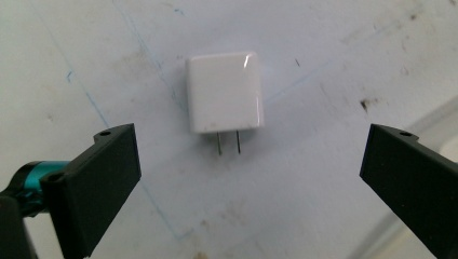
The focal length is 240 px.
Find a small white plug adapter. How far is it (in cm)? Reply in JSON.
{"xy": [226, 93], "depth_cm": 15.0}
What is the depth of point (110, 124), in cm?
16.8
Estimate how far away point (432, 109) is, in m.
0.17
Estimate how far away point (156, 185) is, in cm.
16.6
